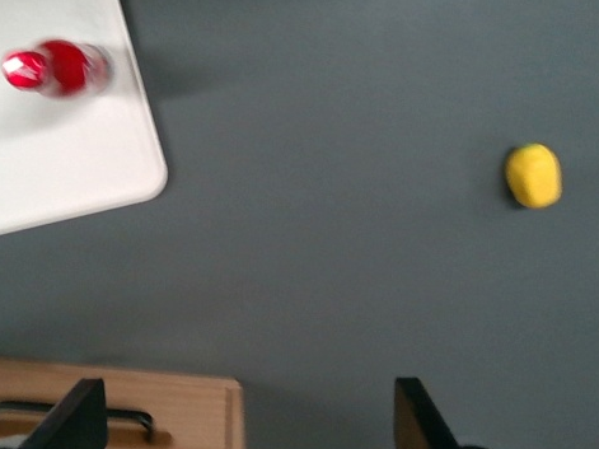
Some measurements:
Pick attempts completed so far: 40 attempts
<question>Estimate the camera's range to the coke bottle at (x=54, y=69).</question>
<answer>About 14 inches.</answer>
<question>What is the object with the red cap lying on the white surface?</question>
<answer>A bottle</answer>
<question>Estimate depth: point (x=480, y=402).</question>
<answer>About 28 inches.</answer>
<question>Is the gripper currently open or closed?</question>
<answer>The gripper is open.</answer>
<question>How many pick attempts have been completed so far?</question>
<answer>A total of 40 attempts have been completed so far.</answer>
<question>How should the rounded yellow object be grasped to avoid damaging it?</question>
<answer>Gently, with light pressure</answer>
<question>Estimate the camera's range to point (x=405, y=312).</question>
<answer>About 26 inches.</answer>
